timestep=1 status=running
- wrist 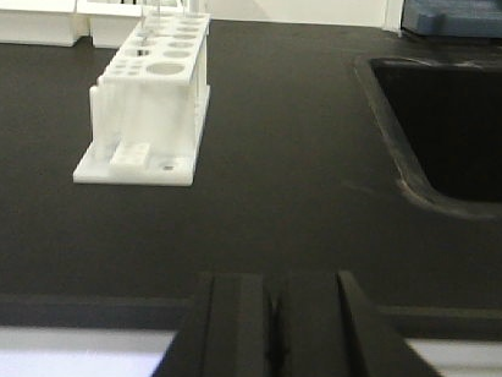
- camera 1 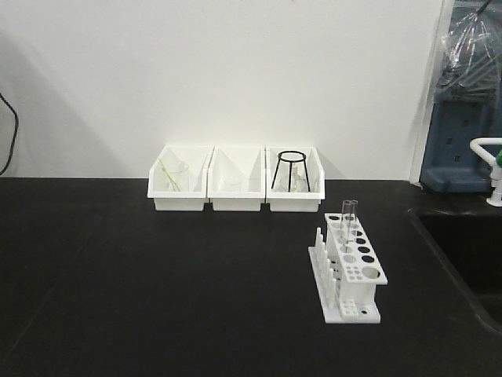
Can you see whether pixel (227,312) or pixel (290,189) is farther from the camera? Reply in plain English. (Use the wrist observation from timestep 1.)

I think pixel (290,189).

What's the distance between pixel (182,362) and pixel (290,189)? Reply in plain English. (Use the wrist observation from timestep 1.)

Straight line: 43.0 cm.

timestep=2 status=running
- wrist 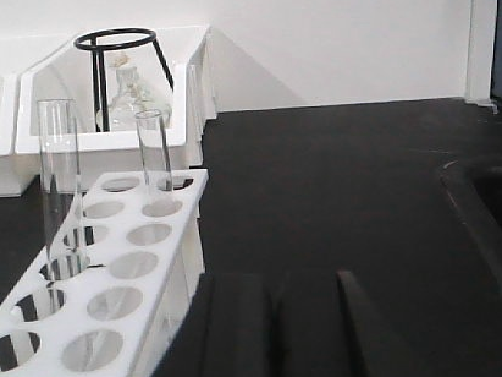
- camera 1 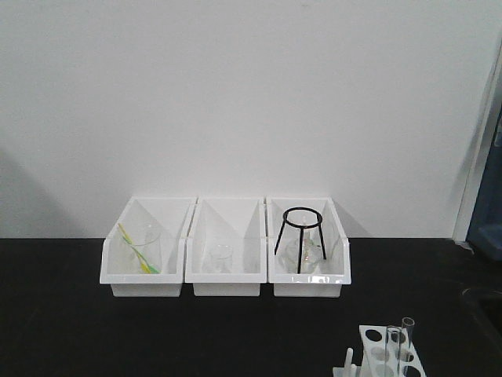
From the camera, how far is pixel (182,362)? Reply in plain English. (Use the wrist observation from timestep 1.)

About 9.4 cm.

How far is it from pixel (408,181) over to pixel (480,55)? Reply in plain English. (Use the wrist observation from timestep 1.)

Best guess: 45.9 cm.

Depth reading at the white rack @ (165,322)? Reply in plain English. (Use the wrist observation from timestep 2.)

Somewhere near 28.0 cm.

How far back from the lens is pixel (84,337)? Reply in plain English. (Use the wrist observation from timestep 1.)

Roughly 40.4 cm from the viewpoint.

